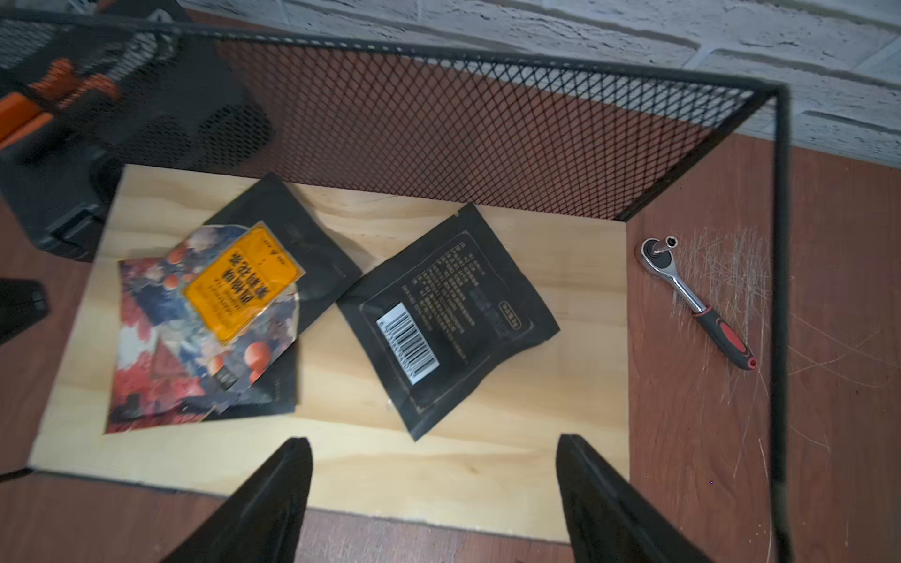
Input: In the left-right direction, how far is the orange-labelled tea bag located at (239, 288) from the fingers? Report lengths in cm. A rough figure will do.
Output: 10 left
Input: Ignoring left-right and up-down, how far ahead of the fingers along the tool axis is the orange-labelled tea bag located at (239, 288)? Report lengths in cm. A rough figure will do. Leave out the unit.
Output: 8
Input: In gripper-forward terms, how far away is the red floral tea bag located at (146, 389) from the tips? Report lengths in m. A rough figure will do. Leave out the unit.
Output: 0.05
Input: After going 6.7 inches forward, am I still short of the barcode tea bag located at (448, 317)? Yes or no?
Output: No
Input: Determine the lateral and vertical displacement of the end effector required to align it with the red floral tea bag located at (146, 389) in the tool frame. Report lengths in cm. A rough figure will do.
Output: 14 left / 3 down
